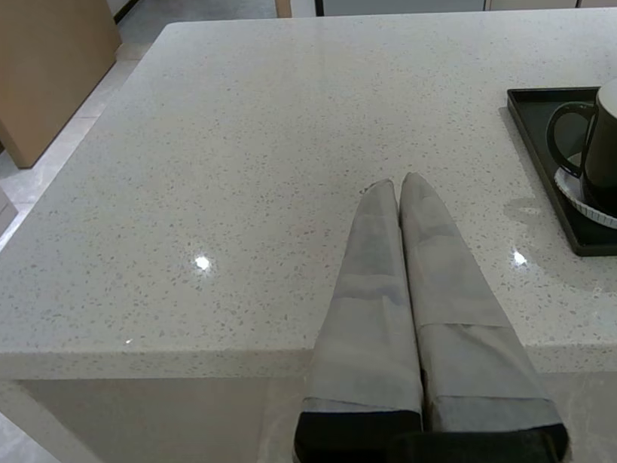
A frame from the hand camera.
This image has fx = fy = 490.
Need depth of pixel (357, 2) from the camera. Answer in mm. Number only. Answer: 1736
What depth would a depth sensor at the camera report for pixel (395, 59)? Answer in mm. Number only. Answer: 598
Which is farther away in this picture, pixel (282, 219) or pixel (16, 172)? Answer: pixel (16, 172)
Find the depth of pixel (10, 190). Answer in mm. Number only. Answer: 1809
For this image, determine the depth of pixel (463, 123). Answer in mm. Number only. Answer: 476
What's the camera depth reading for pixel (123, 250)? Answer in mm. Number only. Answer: 367
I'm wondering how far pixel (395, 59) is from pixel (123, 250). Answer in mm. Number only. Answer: 411
